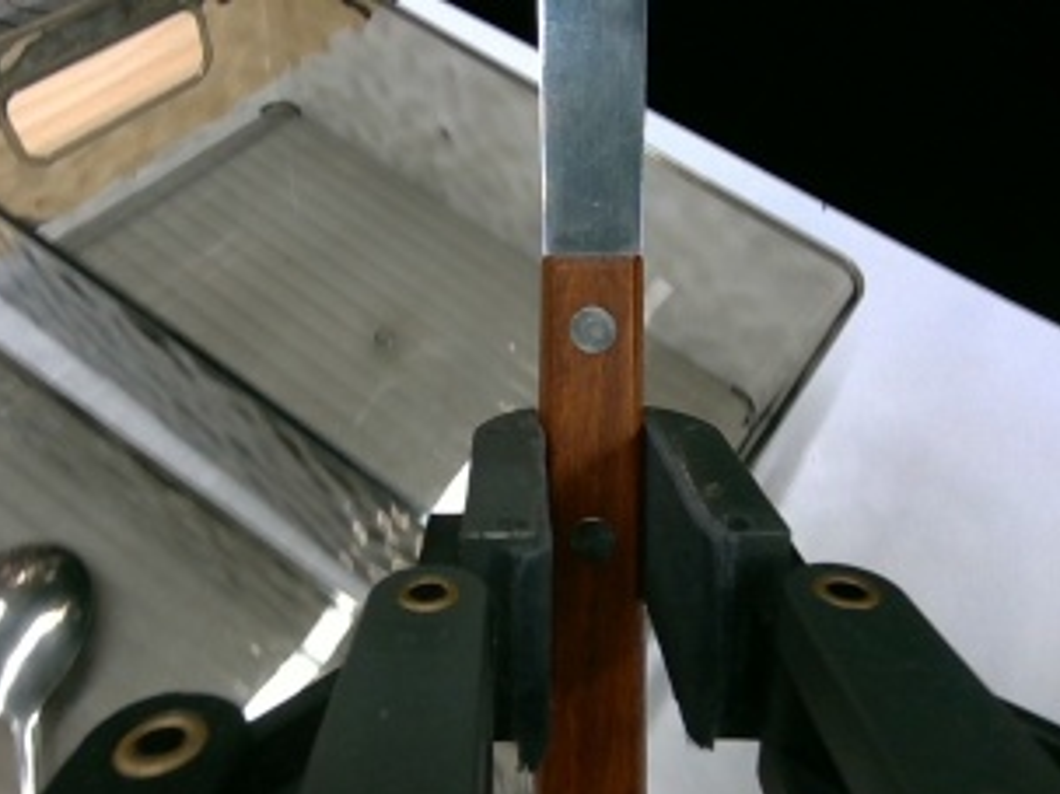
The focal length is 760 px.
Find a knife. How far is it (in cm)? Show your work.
Position in the image: (585, 435)
Edges: (540, 419), (641, 419)
Size in the image = 641 - 540 = 101 px
Actual size ≈ 1.2 cm
Distance from the camera = focal length * actual size / size in the image = 760 * 1.2 / 101 = 9.0 cm
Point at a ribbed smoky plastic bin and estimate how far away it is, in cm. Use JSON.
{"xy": [232, 176], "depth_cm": 32.1}
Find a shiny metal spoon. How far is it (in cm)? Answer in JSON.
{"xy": [19, 606], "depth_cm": 21.4}
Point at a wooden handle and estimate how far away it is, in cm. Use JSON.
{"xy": [592, 774], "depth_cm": 9.0}
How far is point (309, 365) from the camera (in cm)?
27.8
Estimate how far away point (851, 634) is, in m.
0.062
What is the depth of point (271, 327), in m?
0.285
